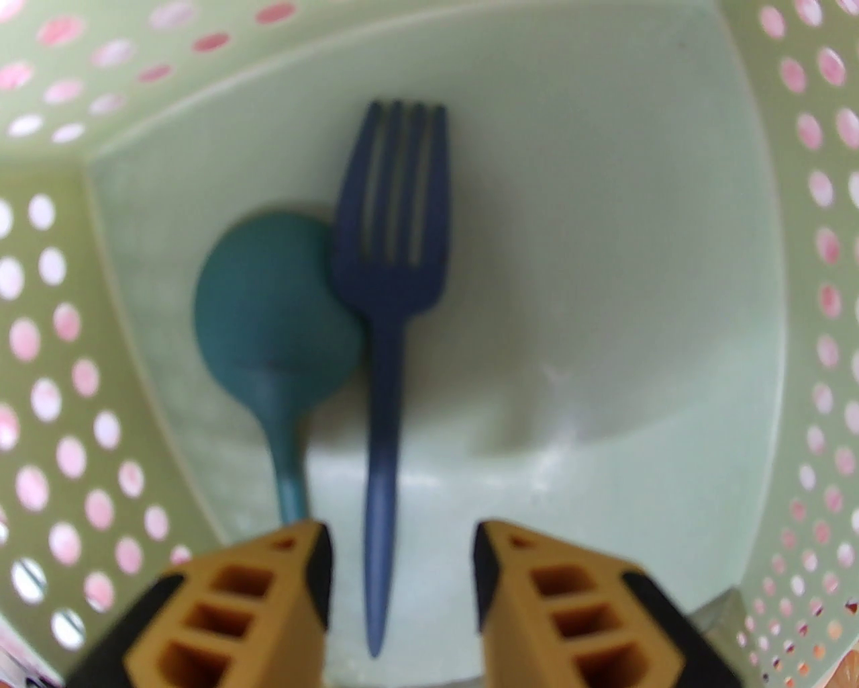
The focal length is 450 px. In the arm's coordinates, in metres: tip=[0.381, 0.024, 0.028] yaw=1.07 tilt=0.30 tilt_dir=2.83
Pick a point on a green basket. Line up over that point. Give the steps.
Green basket: pixel (54, 335)
Spot straight below the gripper: (416, 493)
Error right in the image ≈ -0.085 m
Error up in the image ≈ 0.048 m
Image right, in the arm's axes = (cos(yaw), sin(yaw)) = (cos(1.07), sin(1.07)) = (0.480, 0.877)
Image up, in the arm's axes = (-sin(yaw), cos(yaw)) = (-0.877, 0.480)
Move = error right × image right + error up × image up = -0.085 × (0.480, 0.877) + 0.048 × (-0.877, 0.480) = (-0.083, -0.052) m
Target = tip + move = (0.381, 0.024) + (-0.083, -0.052) = (0.298, -0.028) m
Length of the move = √((-0.083)² + (-0.052)²) = 0.098 m
Lined up already (within 0.02 m)? 0.098 ≥ 0.02, so no
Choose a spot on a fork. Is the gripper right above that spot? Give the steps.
Fork: pixel (388, 322)
Spot straight below the gripper: (416, 493)
Error right in the image ≈ -0.006 m
Error up in the image ≈ 0.048 m
Image right, in the arm's axes = (cos(yaw), sin(yaw)) = (cos(1.07), sin(1.07)) = (0.480, 0.877)
Image up, in the arm's axes = (-sin(yaw), cos(yaw)) = (-0.877, 0.480)
Move = error right × image right + error up × image up = -0.006 × (0.480, 0.877) + 0.048 × (-0.877, 0.480) = (-0.045, 0.018) m
Target = tip + move = (0.381, 0.024) + (-0.045, 0.018) = (0.336, 0.042) m
Length of the move = √((-0.045)² + 0.018²) = 0.048 m
Lined up (within 0.02 m)? 0.048 ≥ 0.02, so no
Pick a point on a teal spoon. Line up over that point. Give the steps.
Teal spoon: pixel (274, 322)
Spot straight below the gripper: (416, 493)
Error right in the image ≈ -0.029 m
Error up in the image ≈ 0.048 m
Image right, in the arm's axes = (cos(yaw), sin(yaw)) = (cos(1.07), sin(1.07)) = (0.480, 0.877)
Image up, in the arm's axes = (-sin(yaw), cos(yaw)) = (-0.877, 0.480)
Move = error right × image right + error up × image up = -0.029 × (0.480, 0.877) + 0.048 × (-0.877, 0.480) = (-0.056, -0.002) m
Target = tip + move = (0.381, 0.024) + (-0.056, -0.002) = (0.325, 0.022) m
Length of the move = √((-0.056)² + (-0.002)²) = 0.056 m
Lined up already (within 0.02 m)? 0.056 ≥ 0.02, so no
